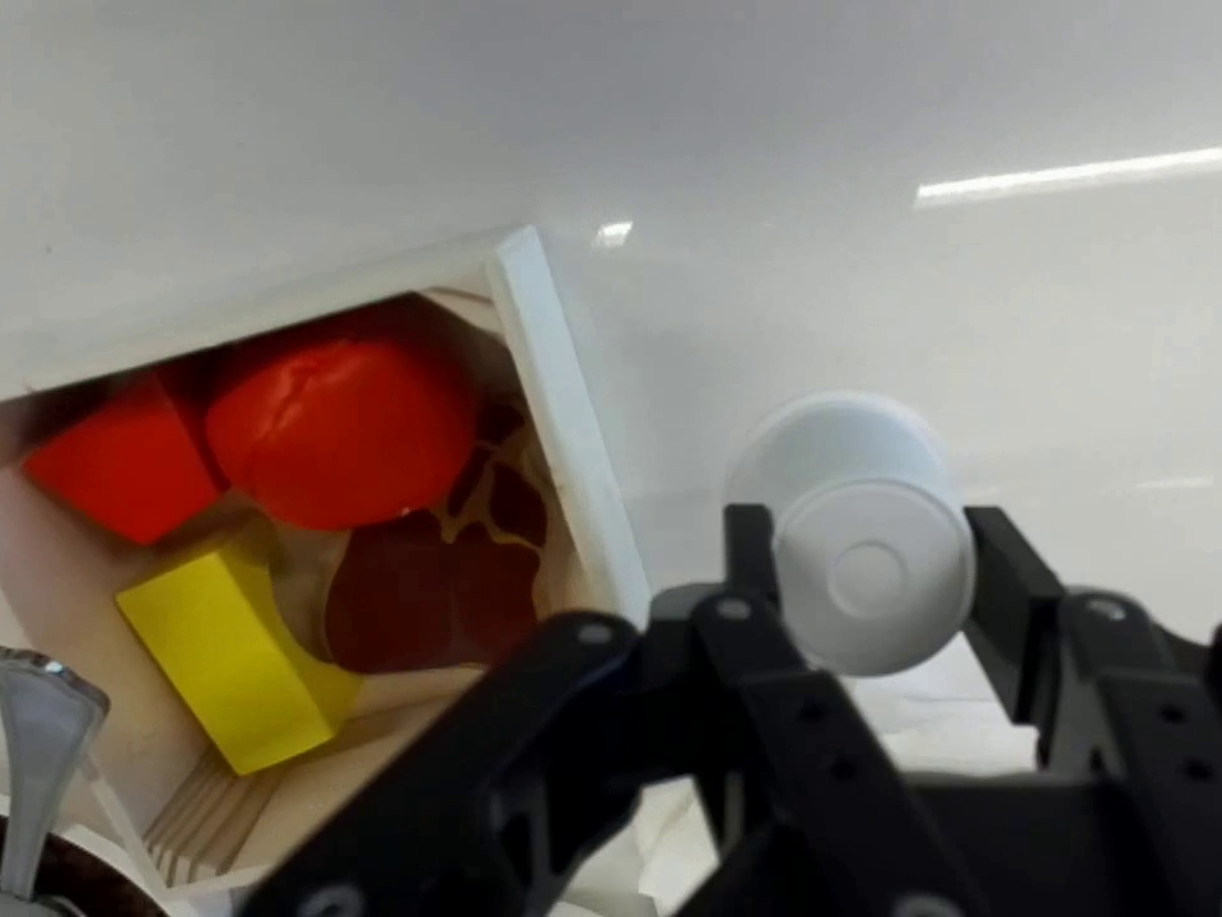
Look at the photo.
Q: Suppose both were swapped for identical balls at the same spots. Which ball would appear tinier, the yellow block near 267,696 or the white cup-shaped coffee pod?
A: The yellow block.
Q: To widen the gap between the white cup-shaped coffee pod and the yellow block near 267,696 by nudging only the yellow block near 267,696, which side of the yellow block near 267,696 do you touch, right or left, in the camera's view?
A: Right.
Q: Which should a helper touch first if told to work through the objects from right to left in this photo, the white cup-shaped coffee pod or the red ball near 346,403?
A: The white cup-shaped coffee pod.
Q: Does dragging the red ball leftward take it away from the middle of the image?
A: Yes.
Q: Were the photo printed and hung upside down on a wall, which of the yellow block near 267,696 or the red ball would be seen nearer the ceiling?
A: The yellow block.
